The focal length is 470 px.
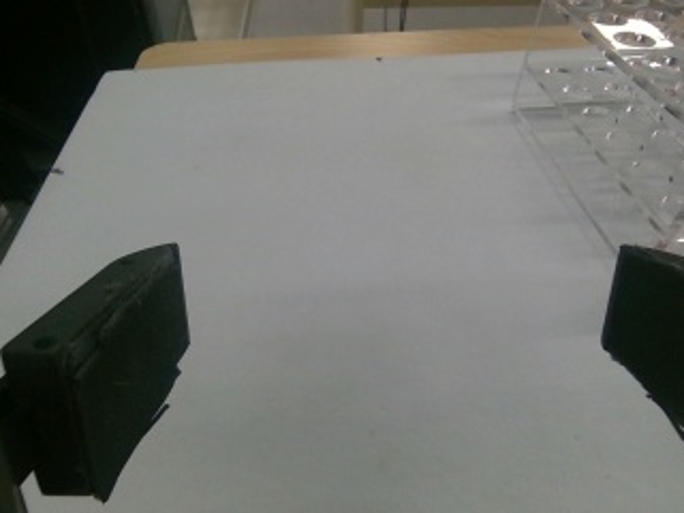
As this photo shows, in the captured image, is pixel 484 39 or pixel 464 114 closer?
pixel 464 114

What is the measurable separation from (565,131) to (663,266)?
22.8cm

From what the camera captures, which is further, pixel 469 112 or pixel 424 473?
pixel 469 112

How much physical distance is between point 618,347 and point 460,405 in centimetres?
7.5

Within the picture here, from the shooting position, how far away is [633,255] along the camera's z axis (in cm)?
8.9

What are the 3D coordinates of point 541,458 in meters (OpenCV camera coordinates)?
(0.064, 0.065, 0.148)

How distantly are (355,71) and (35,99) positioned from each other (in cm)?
110.8

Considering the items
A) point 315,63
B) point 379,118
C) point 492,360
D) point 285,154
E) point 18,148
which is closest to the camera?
point 492,360

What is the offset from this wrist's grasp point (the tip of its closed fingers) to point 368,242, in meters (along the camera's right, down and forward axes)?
(0.002, -0.008, 0.104)

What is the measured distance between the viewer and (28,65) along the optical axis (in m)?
1.066

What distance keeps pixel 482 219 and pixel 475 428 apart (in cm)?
10.8

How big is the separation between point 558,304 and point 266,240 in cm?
13.0

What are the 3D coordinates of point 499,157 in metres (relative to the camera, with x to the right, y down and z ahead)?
(0.090, -0.057, 0.264)

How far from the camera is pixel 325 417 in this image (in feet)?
0.514

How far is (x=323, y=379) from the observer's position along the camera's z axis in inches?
6.57

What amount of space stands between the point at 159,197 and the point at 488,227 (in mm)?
165

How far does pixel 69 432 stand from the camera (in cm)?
6.1

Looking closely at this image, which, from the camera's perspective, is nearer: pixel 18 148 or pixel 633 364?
pixel 633 364

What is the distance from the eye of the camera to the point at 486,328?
183mm

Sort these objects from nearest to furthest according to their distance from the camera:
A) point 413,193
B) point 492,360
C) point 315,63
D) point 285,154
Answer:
point 492,360, point 413,193, point 285,154, point 315,63

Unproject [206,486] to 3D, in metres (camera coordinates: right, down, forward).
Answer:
(-0.041, 0.070, 0.142)

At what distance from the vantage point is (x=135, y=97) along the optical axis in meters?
0.310

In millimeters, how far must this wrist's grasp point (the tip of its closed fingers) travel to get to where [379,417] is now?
70

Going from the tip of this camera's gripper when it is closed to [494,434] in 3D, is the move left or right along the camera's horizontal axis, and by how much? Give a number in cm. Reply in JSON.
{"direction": "right", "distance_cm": 4.0}

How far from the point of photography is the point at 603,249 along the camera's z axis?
21.3 centimetres

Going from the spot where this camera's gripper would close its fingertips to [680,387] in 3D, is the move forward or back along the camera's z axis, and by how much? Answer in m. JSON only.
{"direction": "back", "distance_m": 0.031}

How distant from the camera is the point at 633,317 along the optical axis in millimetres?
90
